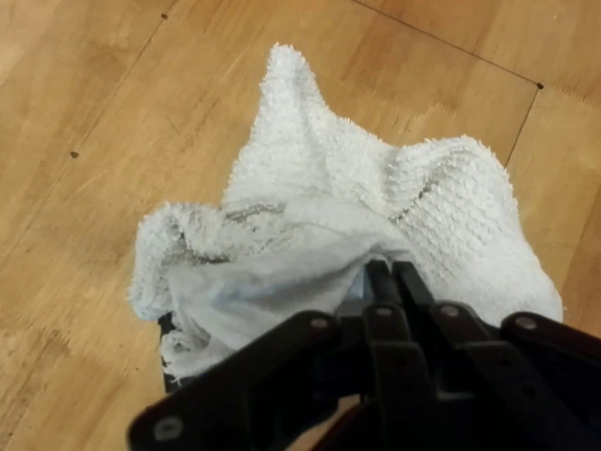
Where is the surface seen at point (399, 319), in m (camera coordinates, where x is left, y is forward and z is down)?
(-0.027, 0.123, 0.025)

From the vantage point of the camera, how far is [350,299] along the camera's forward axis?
174 mm

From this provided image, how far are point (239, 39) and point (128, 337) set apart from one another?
0.821ft

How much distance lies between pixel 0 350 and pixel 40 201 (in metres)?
0.109

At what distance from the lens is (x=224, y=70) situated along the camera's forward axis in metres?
0.375

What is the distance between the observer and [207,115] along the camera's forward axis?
1.202ft

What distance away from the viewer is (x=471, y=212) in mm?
184

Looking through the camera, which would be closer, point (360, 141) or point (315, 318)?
point (315, 318)

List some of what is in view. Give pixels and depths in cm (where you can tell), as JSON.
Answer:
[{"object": "basket", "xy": [166, 322]}, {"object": "towel", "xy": [294, 156], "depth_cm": 20.0}]

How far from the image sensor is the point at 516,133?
37.8 cm

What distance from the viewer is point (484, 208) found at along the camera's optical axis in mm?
183

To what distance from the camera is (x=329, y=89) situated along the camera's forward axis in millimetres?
377

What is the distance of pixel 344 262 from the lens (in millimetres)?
169

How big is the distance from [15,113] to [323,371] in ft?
1.153

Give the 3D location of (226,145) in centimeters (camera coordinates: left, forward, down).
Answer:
(5.8, 36.3, -6.3)

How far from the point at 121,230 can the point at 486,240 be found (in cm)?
26.4

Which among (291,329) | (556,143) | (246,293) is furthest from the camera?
(556,143)

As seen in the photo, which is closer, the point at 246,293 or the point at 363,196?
the point at 246,293
